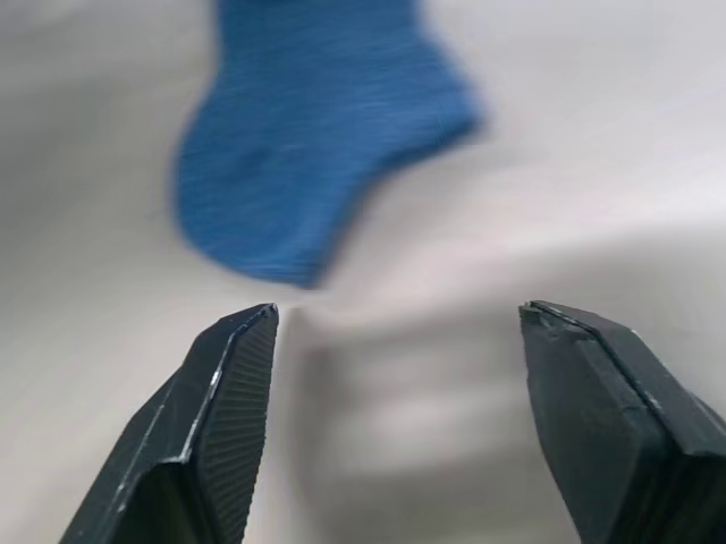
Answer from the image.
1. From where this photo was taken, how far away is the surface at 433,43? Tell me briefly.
The estimated depth of the surface at 433,43 from the camera is 14.1 centimetres.
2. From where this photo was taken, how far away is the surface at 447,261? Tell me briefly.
The estimated depth of the surface at 447,261 from the camera is 11.5 centimetres.
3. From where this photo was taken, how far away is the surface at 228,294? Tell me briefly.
The estimated depth of the surface at 228,294 from the camera is 11.6 centimetres.
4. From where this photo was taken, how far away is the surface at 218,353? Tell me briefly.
The estimated depth of the surface at 218,353 from the camera is 7.2 centimetres.
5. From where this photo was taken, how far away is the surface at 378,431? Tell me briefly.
The estimated depth of the surface at 378,431 from the camera is 9.9 centimetres.
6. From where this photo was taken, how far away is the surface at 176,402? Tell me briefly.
The estimated depth of the surface at 176,402 from the camera is 6.4 centimetres.
